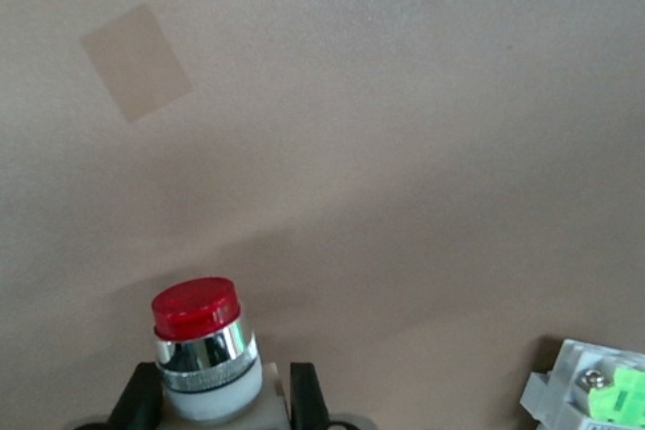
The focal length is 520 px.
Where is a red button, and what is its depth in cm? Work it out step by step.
Pixel: (197, 306)
Endpoints: (155, 319), (236, 297)
Size in the image = √((236 - 155)² + (319 - 297)²) = 84 px
Actual size ≈ 2.2 cm
Distance from the camera = focal length · actual size / size in the image = 520 · 2.2 / 84 = 13.6 cm
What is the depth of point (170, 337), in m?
0.135
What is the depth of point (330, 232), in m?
0.178
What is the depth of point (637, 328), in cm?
20.1
